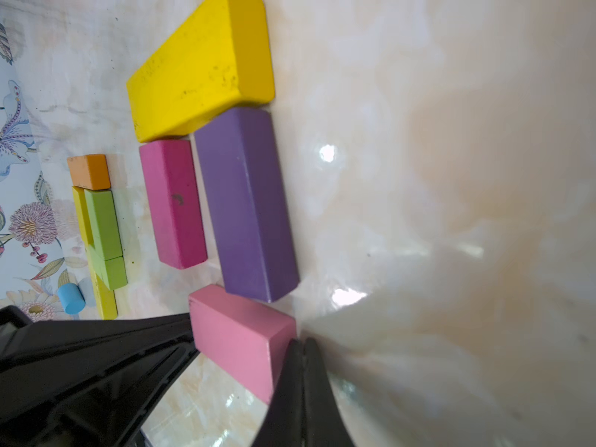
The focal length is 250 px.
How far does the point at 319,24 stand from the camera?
70mm

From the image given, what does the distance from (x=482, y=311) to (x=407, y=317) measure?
0.019m

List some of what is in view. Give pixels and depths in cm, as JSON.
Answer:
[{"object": "yellow block", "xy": [202, 69], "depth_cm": 8.5}, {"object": "pink block", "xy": [240, 339], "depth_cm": 9.8}, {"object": "marble table", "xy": [461, 194], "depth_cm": 5.6}, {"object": "blue cylinder", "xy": [70, 298], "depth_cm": 48.3}, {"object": "orange block", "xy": [89, 172], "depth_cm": 22.6}, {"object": "magenta block", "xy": [173, 203], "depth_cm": 12.5}]

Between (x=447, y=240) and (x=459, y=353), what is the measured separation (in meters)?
0.028

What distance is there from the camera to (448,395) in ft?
0.224

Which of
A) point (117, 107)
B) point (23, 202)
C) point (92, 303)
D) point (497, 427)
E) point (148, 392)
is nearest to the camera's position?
point (497, 427)

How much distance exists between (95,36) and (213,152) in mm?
200

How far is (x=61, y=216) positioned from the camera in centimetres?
50.4

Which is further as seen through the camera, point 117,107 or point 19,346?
point 117,107

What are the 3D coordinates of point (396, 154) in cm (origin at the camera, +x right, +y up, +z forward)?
(2.6, 1.7, 6.4)

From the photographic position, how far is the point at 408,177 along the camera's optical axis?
2.48 inches

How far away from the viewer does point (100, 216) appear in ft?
0.773

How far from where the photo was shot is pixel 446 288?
0.207 ft

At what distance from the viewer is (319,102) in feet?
0.248

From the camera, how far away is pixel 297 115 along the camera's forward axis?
8.2 cm

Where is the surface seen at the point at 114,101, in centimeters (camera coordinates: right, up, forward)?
(-14.0, 8.7, 19.5)

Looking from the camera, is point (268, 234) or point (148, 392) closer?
point (268, 234)

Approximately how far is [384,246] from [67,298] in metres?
0.625
